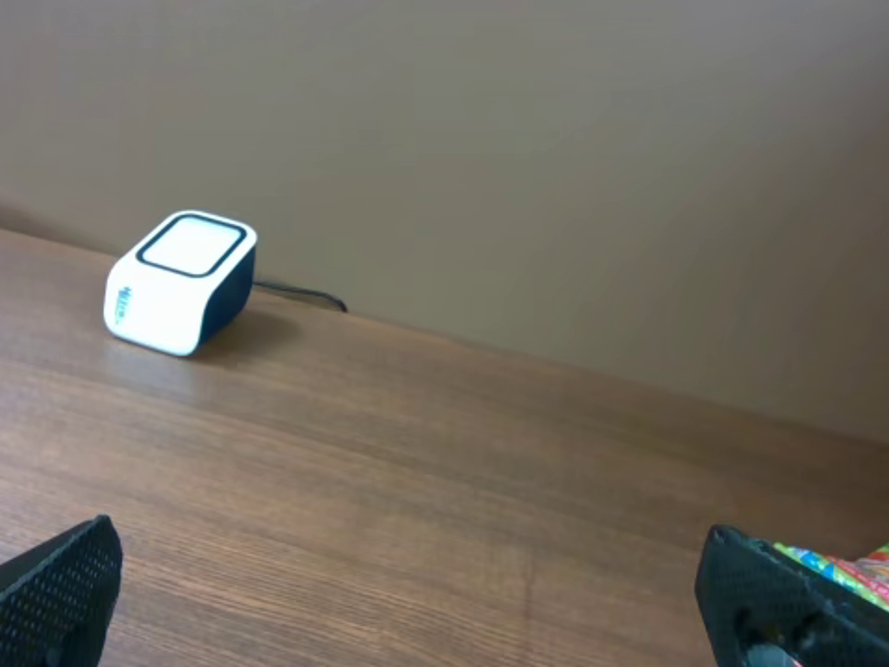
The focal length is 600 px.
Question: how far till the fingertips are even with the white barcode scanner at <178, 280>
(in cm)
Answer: It's 38.4 cm.

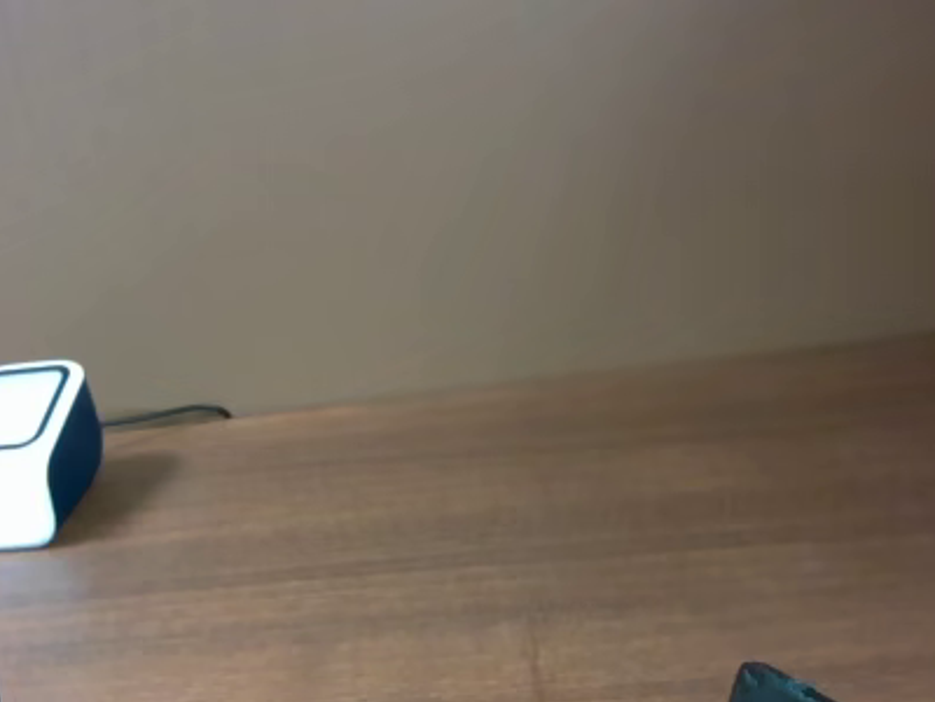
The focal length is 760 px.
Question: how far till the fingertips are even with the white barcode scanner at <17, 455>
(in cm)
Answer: It's 35.5 cm.

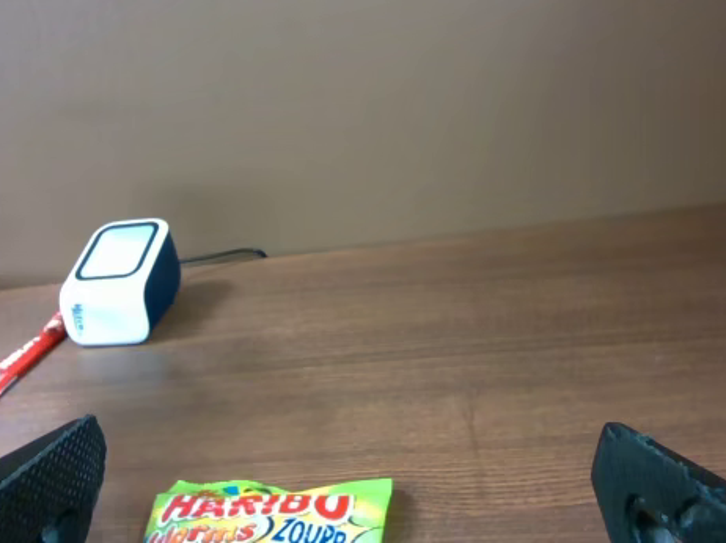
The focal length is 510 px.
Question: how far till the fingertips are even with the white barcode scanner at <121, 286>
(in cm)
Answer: It's 35.2 cm.

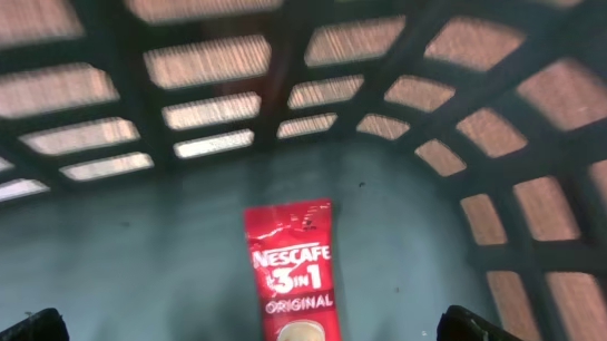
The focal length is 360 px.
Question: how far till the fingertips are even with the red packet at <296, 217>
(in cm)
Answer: It's 6.4 cm.

